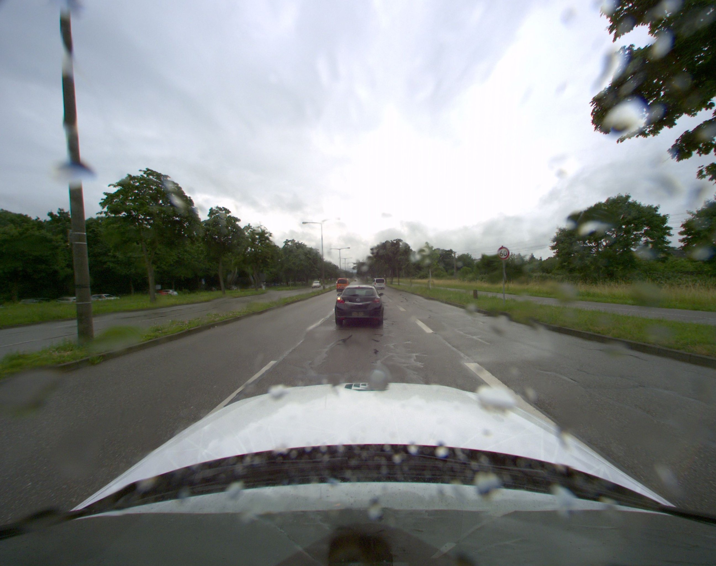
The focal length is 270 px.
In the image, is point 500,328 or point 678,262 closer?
point 500,328

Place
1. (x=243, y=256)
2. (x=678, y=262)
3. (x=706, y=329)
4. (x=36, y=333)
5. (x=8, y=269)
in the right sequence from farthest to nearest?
(x=678, y=262) > (x=243, y=256) > (x=8, y=269) > (x=36, y=333) > (x=706, y=329)

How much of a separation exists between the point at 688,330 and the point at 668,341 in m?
1.10

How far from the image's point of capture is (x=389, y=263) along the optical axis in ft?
203

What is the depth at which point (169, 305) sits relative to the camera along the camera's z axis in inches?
933

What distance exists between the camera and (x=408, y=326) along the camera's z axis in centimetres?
898

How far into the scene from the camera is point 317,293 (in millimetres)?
29979

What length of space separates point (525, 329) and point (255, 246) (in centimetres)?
4215

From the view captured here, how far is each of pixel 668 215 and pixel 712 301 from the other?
99.5 feet

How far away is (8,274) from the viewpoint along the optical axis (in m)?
27.2

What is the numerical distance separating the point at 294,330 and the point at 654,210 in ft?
138

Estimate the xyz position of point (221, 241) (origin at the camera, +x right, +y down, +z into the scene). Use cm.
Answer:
(-1915, -529, 3625)

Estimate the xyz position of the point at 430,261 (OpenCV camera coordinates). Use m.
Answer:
(7.27, -2.10, 28.78)

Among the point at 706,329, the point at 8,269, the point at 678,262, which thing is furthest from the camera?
the point at 678,262

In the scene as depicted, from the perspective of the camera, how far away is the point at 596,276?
3414 cm

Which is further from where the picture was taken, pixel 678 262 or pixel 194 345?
pixel 678 262

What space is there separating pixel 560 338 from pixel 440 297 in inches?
527

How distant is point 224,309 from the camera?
469 inches

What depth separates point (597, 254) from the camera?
31.1 m

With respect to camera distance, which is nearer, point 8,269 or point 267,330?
point 267,330

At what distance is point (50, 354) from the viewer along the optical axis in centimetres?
504

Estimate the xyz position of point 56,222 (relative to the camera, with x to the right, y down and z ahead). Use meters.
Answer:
(-44.67, -8.46, 39.09)

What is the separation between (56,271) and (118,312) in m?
22.6
